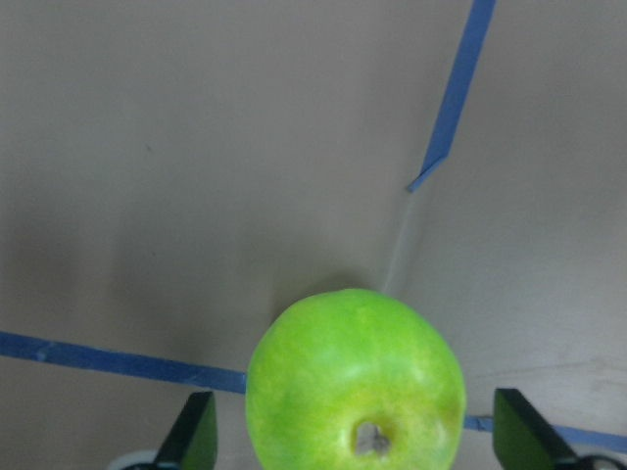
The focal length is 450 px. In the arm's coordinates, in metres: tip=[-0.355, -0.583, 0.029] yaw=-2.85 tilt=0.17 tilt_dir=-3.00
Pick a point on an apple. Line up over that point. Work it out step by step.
Apple: at (356, 382)
Spot straight below the gripper: (351, 399)
Offset right in the picture ≈ -0.002 m
Offset up in the picture ≈ 0.015 m
Picture right, in the arm's axes = (cos(yaw), sin(yaw)) = (cos(-2.85), sin(-2.85)) = (-0.958, -0.287)
Picture up, in the arm's axes = (-sin(yaw), cos(yaw)) = (0.287, -0.958)
Move = offset right × picture right + offset up × picture up = -0.002 × (-0.958, -0.287) + 0.015 × (0.287, -0.958) = (0.006, -0.014) m
Goal = tip + move = (-0.355, -0.583) + (0.006, -0.014) = (-0.349, -0.597) m
Distance to move = √(0.006² + (-0.014)²) = 0.015 m
Lined up before the move (within 0.02 m)? 0.015 < 0.02, so yes
